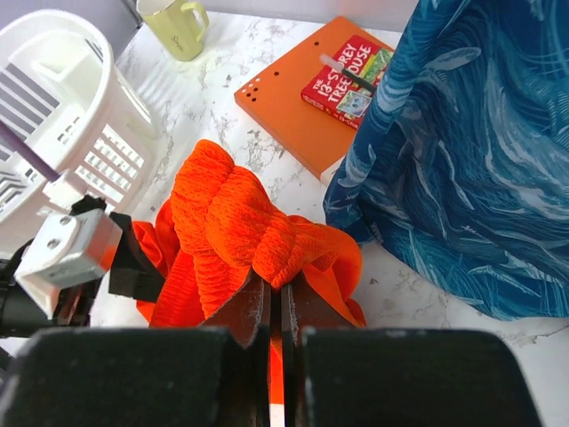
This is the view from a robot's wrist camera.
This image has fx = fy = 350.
The range offset of the point at (560, 282) beyond the point at (236, 238) is 16 centimetres.
The point at (38, 91) appears at a camera distance of 63 centimetres.
In camera coordinates, the point at (81, 385) has a depth of 3 centimetres.
Looking through the camera, the point at (183, 410) is about 3 centimetres away.
As the crow flies, the point at (81, 385) to the point at (560, 282) is 34 centimetres.
The range from the camera to the point at (273, 265) is 11 centimetres.
Looking through the camera, the point at (164, 52) is about 70 centimetres away.
